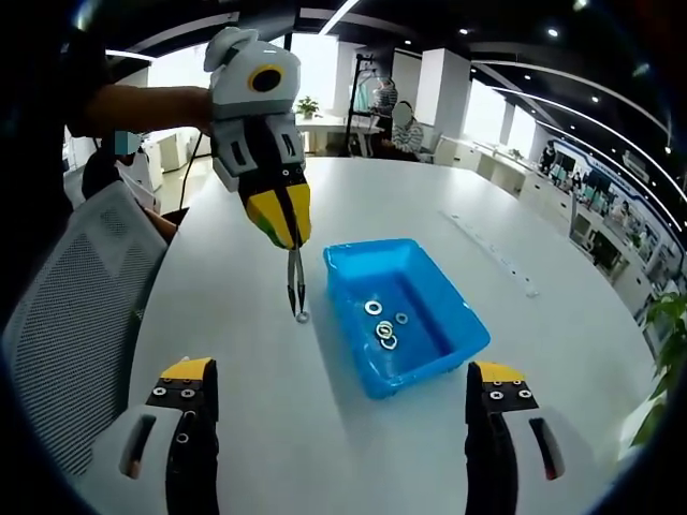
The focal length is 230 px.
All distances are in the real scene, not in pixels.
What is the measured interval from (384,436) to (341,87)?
409.8 centimetres

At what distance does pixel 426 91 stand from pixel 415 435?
4663mm

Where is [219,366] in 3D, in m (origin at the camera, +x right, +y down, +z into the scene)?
(-0.122, 0.101, 0.179)

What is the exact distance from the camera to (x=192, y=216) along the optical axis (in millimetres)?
390

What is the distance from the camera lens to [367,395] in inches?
7.00

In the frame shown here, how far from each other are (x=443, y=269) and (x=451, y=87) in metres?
4.443

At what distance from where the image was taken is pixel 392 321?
0.244 meters

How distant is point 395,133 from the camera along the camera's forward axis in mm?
2000

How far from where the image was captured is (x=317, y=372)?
19.2 cm

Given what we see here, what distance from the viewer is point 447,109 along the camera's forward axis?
124.58 inches

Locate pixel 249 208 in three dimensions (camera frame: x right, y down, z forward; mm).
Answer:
(-71, -40, 155)

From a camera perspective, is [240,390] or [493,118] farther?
[493,118]

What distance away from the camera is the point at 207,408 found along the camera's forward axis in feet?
0.217

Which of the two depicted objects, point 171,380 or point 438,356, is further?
point 438,356

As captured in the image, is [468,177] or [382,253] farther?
[468,177]

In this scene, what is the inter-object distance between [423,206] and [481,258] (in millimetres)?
199

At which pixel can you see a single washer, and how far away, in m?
[303,315], 0.241 m

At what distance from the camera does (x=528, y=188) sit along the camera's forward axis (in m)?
1.740
